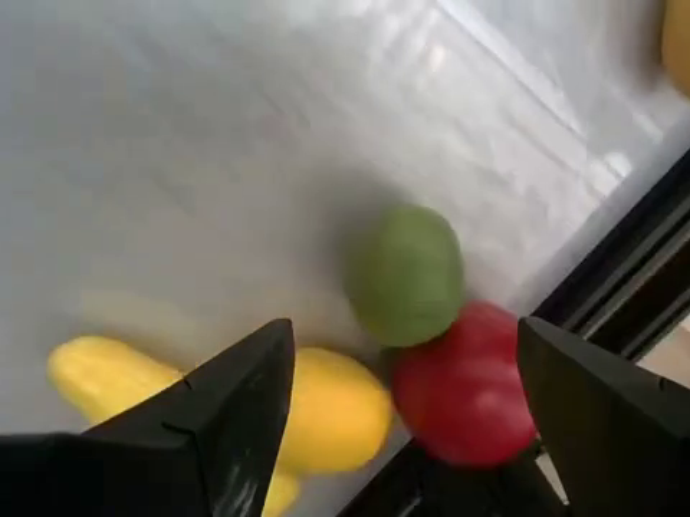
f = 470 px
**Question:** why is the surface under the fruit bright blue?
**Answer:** It isn't bright blue; the surface is a pale silvery grey.

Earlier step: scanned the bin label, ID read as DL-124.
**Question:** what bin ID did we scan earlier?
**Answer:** DL-124

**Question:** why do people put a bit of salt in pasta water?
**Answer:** It seasons the pasta as it cooks.

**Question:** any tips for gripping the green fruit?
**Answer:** Center the jaws around it and close gently so it doesn't roll or get squashed.

**Question:** What's the camera depth reading for the round green toy fruit at pixel <408, 273> (m)?
**Answer:** 0.165 m.

**Question:** Give me the range from the camera to the round red toy fruit at pixel <466, 384>. In m, please.
**Answer:** 0.175 m.

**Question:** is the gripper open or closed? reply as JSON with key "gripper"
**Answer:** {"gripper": "open"}

